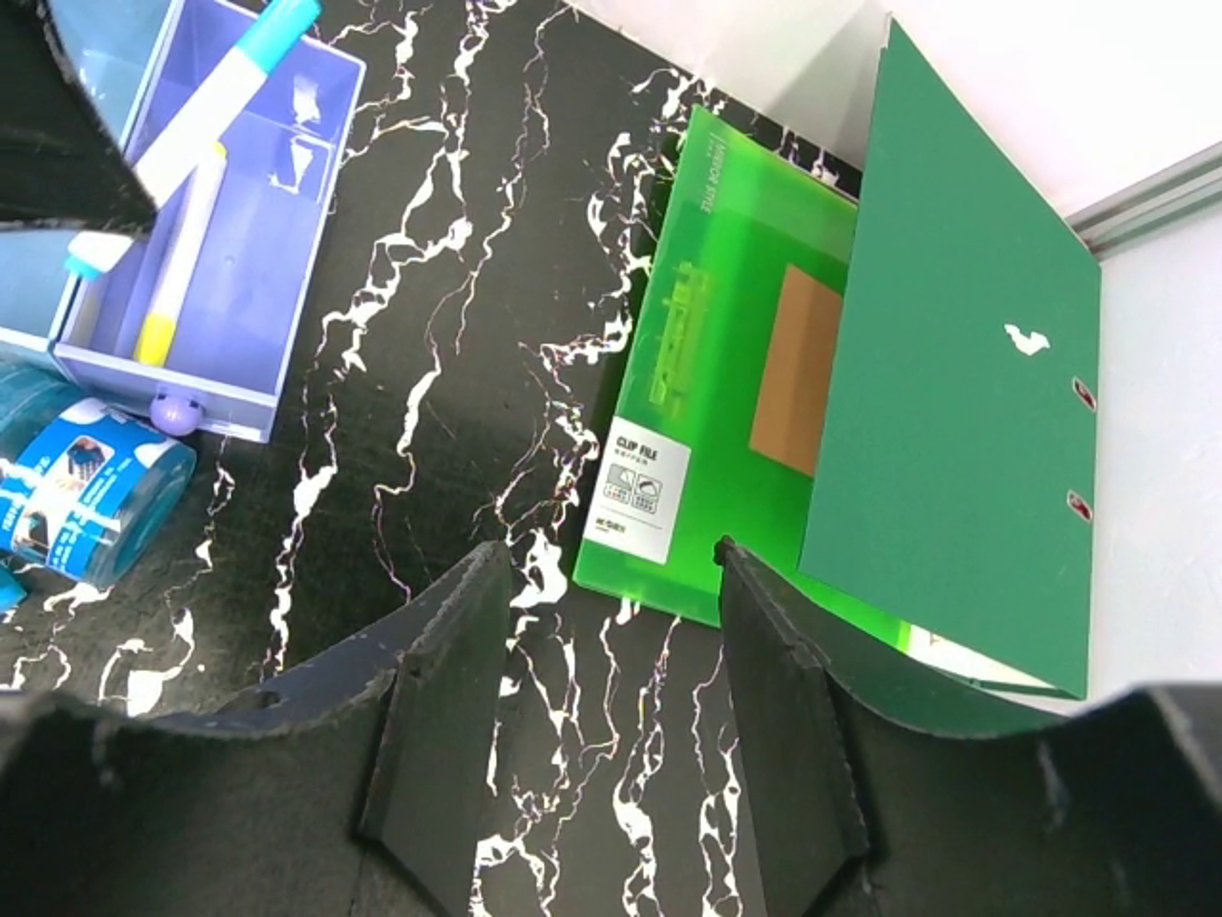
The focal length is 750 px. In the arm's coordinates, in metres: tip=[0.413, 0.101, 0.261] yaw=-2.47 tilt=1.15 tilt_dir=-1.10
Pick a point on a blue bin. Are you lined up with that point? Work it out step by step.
Blue bin: at (226, 363)
Spot straight below the gripper: (409, 616)
Error right in the picture: about -0.093 m
Error up in the picture: about 0.114 m
Picture right, in the arm's axes = (cos(yaw), sin(yaw)) = (cos(-2.47), sin(-2.47)) = (-0.783, -0.622)
Picture up, in the arm's axes = (-sin(yaw), cos(yaw)) = (0.622, -0.783)
Move = error right * picture right + error up * picture up = -0.093 * (-0.783, -0.622) + 0.114 * (0.622, -0.783) = (0.144, -0.031) m
Goal = tip + move = (0.413, 0.101) + (0.144, -0.031) = (0.557, 0.070) m
Length of the move = sqrt(0.144^2 + (-0.031)^2) = 0.147 m
Lined up (within 0.02 m)? 0.147 >= 0.02, so no
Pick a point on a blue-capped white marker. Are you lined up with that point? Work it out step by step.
Blue-capped white marker: at (214, 106)
Spot straight below the gripper: (409, 616)
Error right in the picture: about -0.095 m
Error up in the picture: about 0.159 m
Picture right, in the arm's axes = (cos(yaw), sin(yaw)) = (cos(-2.47), sin(-2.47)) = (-0.783, -0.622)
Picture up, in the arm's axes = (-sin(yaw), cos(yaw)) = (0.622, -0.783)
Move = error right * picture right + error up * picture up = -0.095 * (-0.783, -0.622) + 0.159 * (0.622, -0.783) = (0.173, -0.065) m
Goal = tip + move = (0.413, 0.101) + (0.173, -0.065) = (0.586, 0.036) m
Length of the move = sqrt(0.173^2 + (-0.065)^2) = 0.185 m
Lined up (within 0.02 m)? 0.185 >= 0.02, so no
